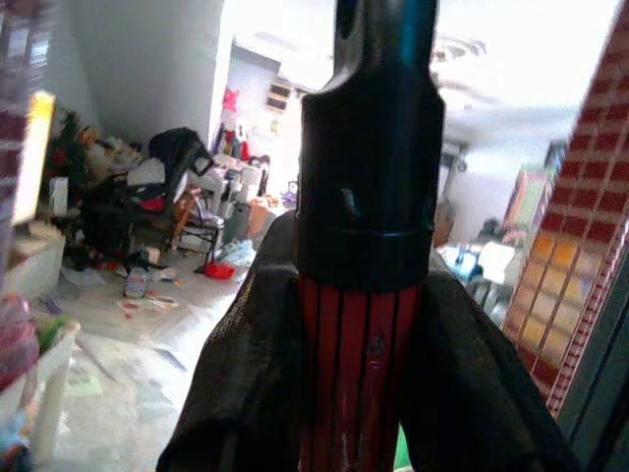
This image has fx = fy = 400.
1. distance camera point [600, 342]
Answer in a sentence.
The distance from the camera to point [600, 342] is 63.3 centimeters.
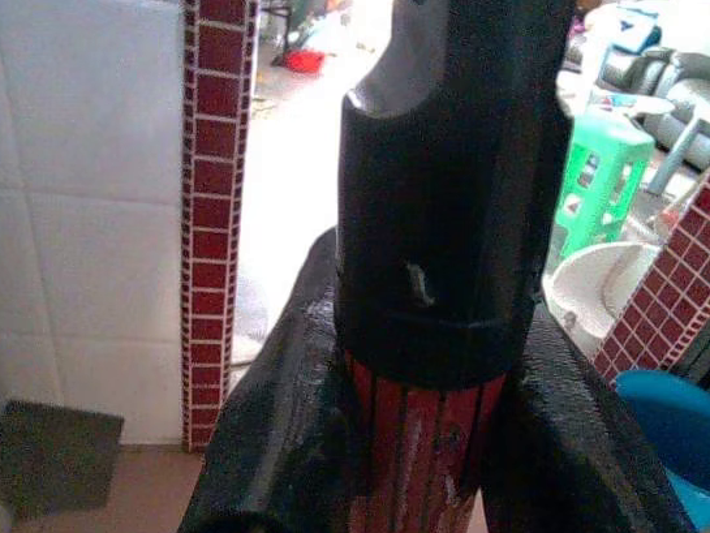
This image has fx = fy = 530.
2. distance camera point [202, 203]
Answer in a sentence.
The distance from the camera to point [202, 203] is 66.1 centimeters.
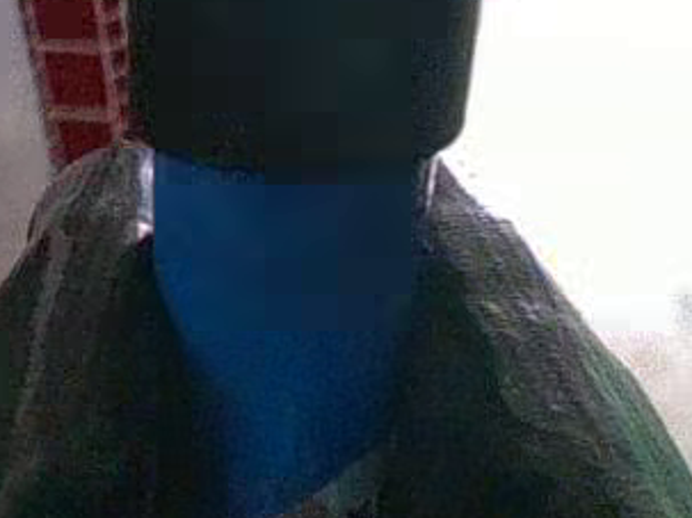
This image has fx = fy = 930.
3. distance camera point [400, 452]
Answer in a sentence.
The distance from the camera to point [400, 452] is 7.6 centimeters.
